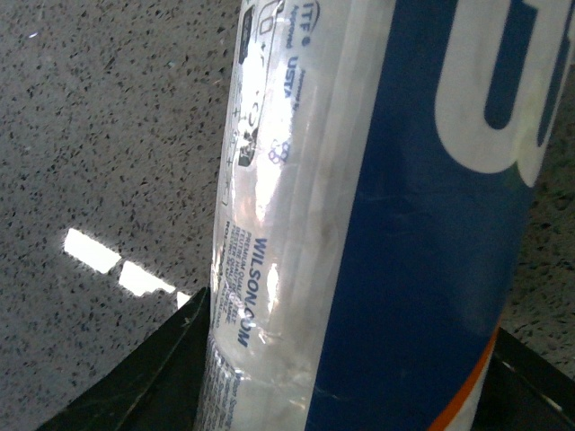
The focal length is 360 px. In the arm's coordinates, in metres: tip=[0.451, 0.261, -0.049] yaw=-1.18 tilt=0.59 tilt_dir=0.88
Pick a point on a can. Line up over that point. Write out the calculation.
Can: at (388, 126)
Spot straight below the gripper: (315, 300)
Offset right in the image ≈ 0.020 m
Offset up in the image ≈ 0.040 m
Image right, in the arm's axes = (cos(yaw), sin(yaw)) = (cos(-1.18), sin(-1.18)) = (0.381, -0.925)
Image up, in the arm's axes = (-sin(yaw), cos(yaw)) = (0.925, 0.381)
Move = offset right × image right + offset up × image up = 0.020 × (0.381, -0.925) + 0.040 × (0.925, 0.381) = (0.045, -0.003) m
Goal = tip + move = (0.451, 0.261) + (0.045, -0.003) = (0.496, 0.258) m
Distance to move = √(0.045² + (-0.003)²) = 0.045 m
Lined up before the move (within 0.02 m)? 0.045 ≥ 0.02, so no
